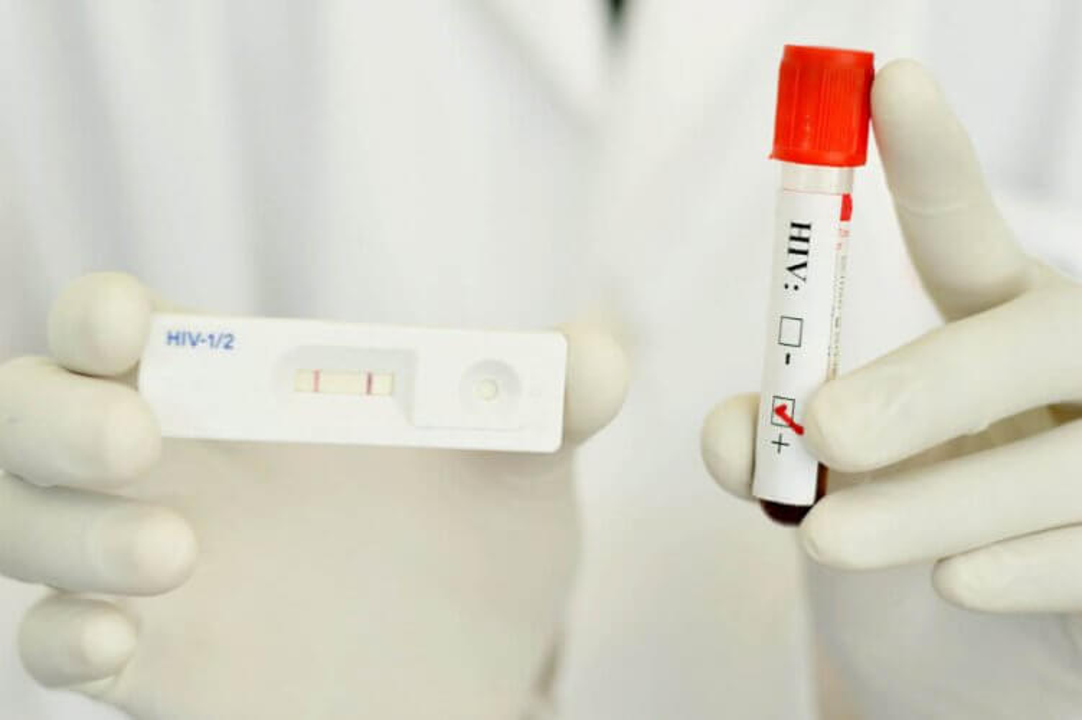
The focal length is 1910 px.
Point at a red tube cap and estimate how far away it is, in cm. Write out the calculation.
Pixel: (823, 105)
Endpoints: (817, 164), (829, 48)
Size in pixels = √((829 − 817)² + (164 − 48)²) = 117 px
Physical size ≈ 1.9 cm
Depth = focal length × physical size / size in pixels = 1910 × 1.9 / 117 = 31.0 cm
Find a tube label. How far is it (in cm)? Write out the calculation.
Pixel: (798, 337)
Endpoints: (778, 501), (819, 193)
Size in pixels = √((819 − 778)² + (501 − 193)²) = 311 px
Physical size ≈ 5.2 cm
Depth = focal length × physical size / size in pixels = 1910 × 5.2 / 311 = 31.9 cm
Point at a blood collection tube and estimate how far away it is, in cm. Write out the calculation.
Pixel: (808, 261)
Endpoints: (783, 520), (830, 49)
Size in pixels = √((830 − 783)² + (520 − 49)²) = 473 px
Physical size ≈ 7.8 cm
Depth = focal length × physical size / size in pixels = 1910 × 7.8 / 473 = 31.5 cm
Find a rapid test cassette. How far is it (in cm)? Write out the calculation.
Pixel: (355, 383)
Endpoints: (139, 372), (562, 395)
Size in pixels = √((562 − 139)² + (395 − 372)²) = 424 px
Physical size ≈ 7.1 cm
Depth = focal length × physical size / size in pixels = 1910 × 7.1 / 424 = 32.0 cm
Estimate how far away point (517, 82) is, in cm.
38.6
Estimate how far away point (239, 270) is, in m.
0.390
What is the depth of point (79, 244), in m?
0.382
